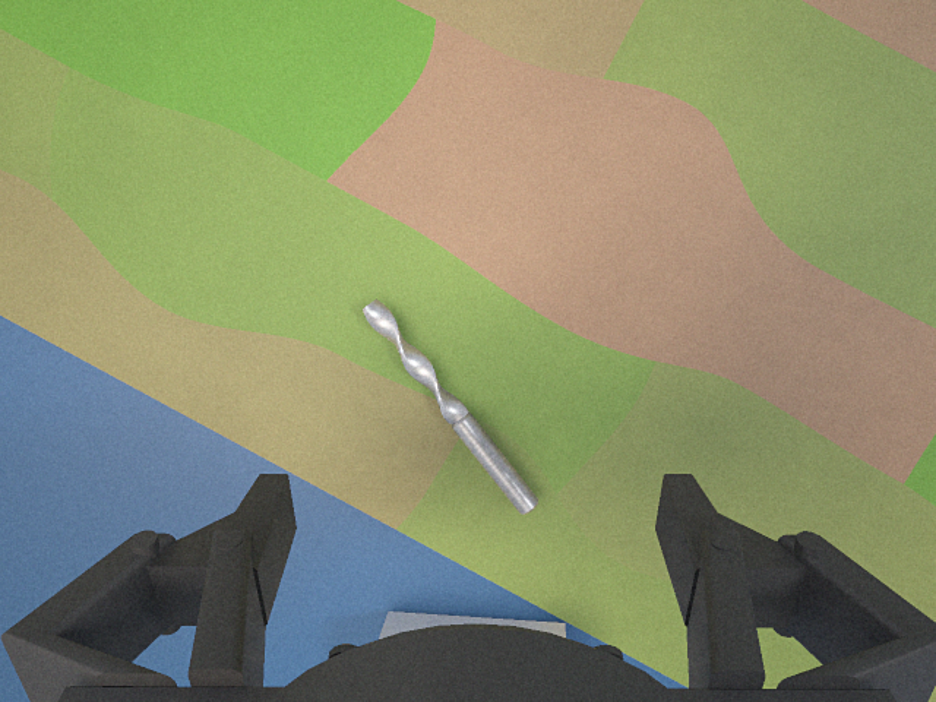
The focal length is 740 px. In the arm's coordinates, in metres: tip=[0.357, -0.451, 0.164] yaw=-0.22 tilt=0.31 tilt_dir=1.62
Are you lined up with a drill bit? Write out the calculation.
Drill bit: pixel (455, 413)
Going straight down, the gripper lands at: (493, 410)
Gap right in the image ≈ -0.011 m
Gap up in the image ≈ 0.000 m
Image right, in the arm's axes = (cos(yaw), sin(yaw)) = (cos(-0.22), sin(-0.22)) = (0.976, -0.218)
Image up, in the arm's axes = (-sin(yaw), cos(yaw)) = (0.218, 0.976)
Move = gap right × image right + gap up × image up = -0.011 × (0.976, -0.218) + 0.000 × (0.218, 0.976) = (-0.011, 0.002) m
New position = tip + move = (0.357, -0.451) + (-0.011, 0.002) = (0.346, -0.449) m
Distance to move = √((-0.011)² + 0.002²) = 0.011 m
Lined up (within 0.02 m)? 0.011 < 0.02, so yes
